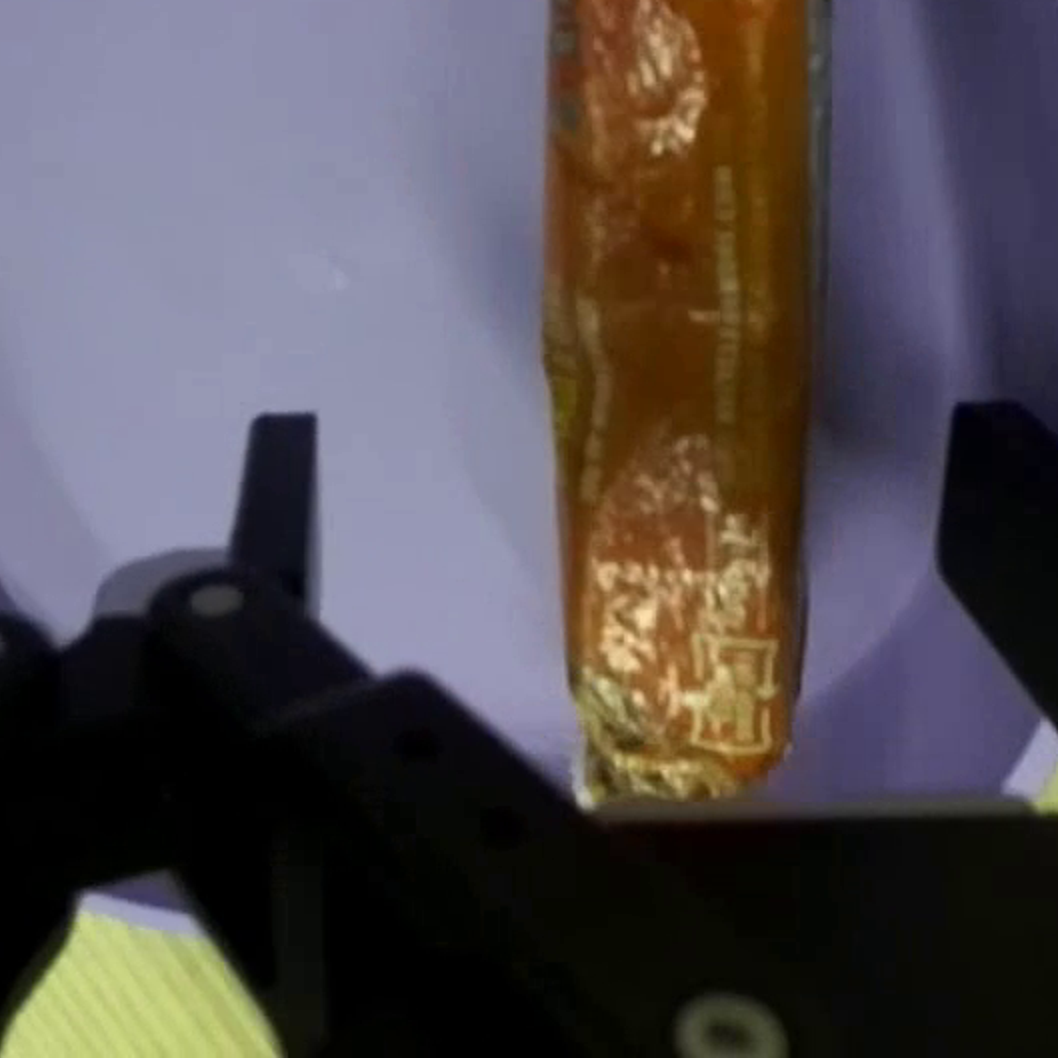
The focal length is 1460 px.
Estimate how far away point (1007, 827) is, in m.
0.092
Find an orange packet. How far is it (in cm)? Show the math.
Position in the image: (681, 281)
Endpoints: (545, 293), (815, 295)
Apparent size = √((815 − 545)² + (295 − 293)²) = 270 px
True size ≈ 3.0 cm
Depth = focal length × true size / apparent size = 1460 × 3.0 / 270 = 16.2 cm
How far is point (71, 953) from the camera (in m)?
0.264
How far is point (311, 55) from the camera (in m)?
0.193
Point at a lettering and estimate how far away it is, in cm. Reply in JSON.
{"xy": [737, 601], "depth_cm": 17.1}
